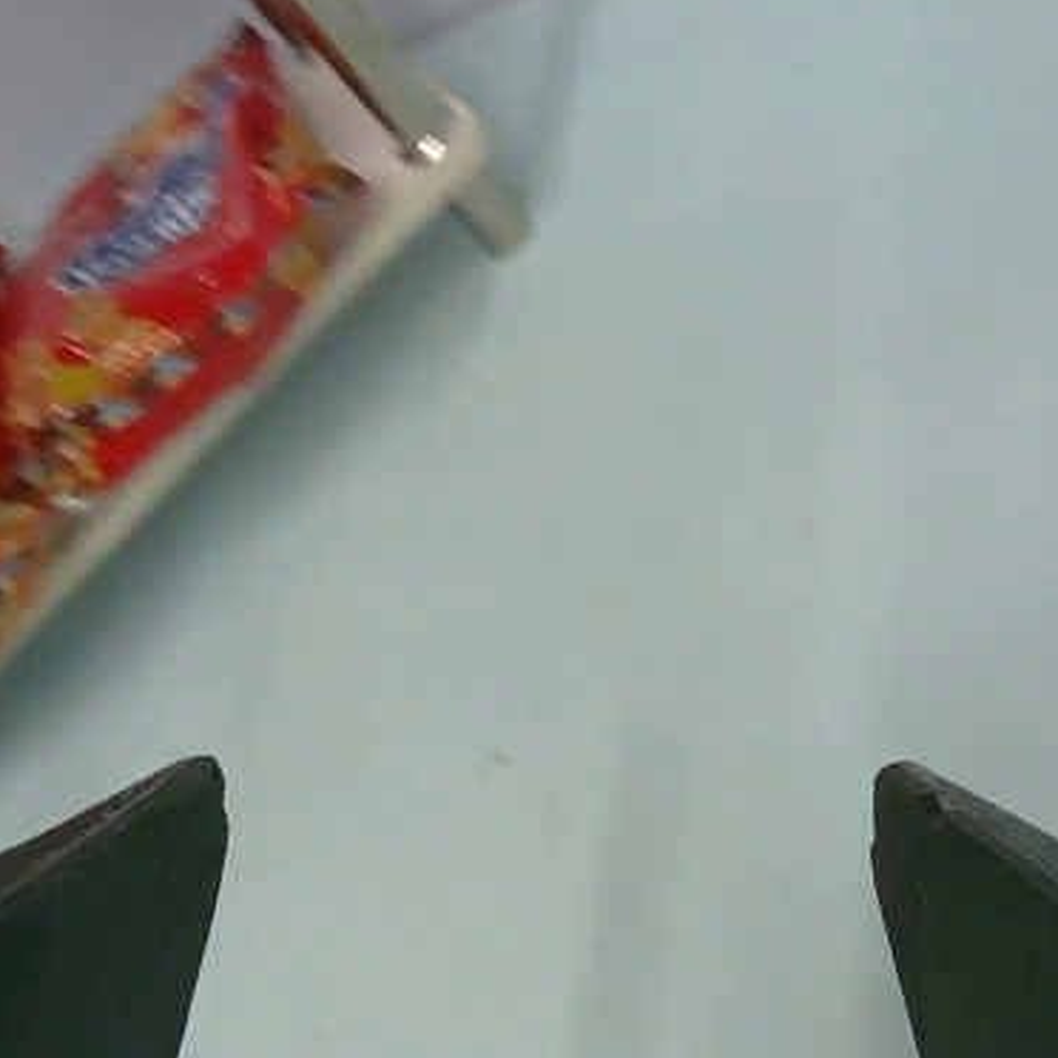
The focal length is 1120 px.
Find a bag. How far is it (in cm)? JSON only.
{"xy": [177, 263], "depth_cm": 44.1}
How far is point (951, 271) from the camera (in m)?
0.363
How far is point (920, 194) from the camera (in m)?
0.385
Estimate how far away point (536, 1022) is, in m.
0.337
